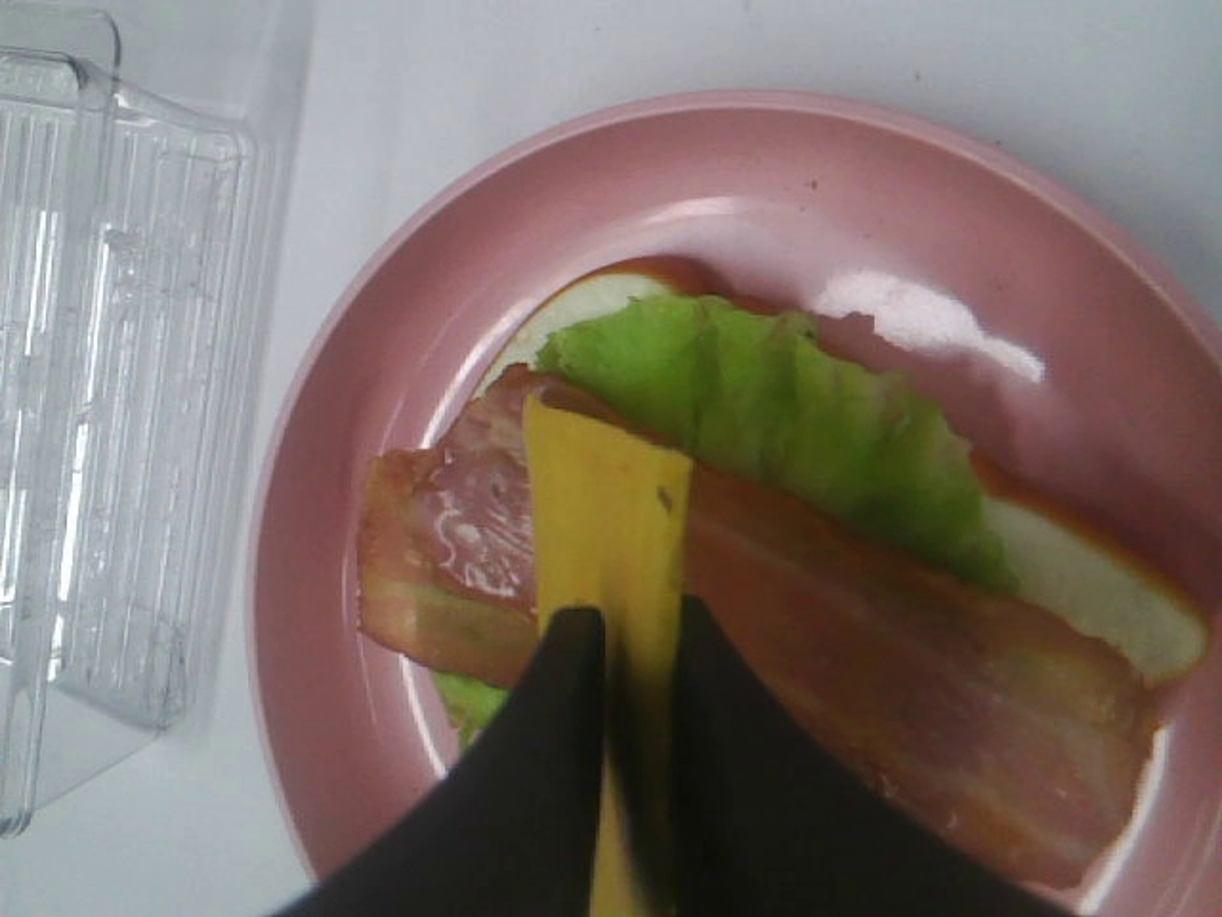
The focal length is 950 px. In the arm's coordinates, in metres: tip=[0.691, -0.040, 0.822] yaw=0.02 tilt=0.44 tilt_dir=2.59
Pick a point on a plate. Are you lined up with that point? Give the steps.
Plate: at (1066, 354)
Spot straight below the gripper: (710, 568)
Gap right in the image ≈ 0.055 m
Gap up in the image ≈ 0.038 m
Image right, in the arm's axes = (cos(yaw), sin(yaw)) = (cos(0.02), sin(0.02)) = (1.000, 0.020)
Image up, in the arm's axes = (-sin(yaw), cos(yaw)) = (-0.020, 1.000)
Move = gap right × image right + gap up × image up = 0.055 × (1.000, 0.020) + 0.038 × (-0.020, 1.000) = (0.054, 0.039) m
Goal = tip + move = (0.691, -0.040) + (0.054, 0.039) = (0.745, -0.001) m
Distance to move = √(0.054² + 0.039²) = 0.067 m
Lined up (within 0.02 m)? 0.067 ≥ 0.02, so no
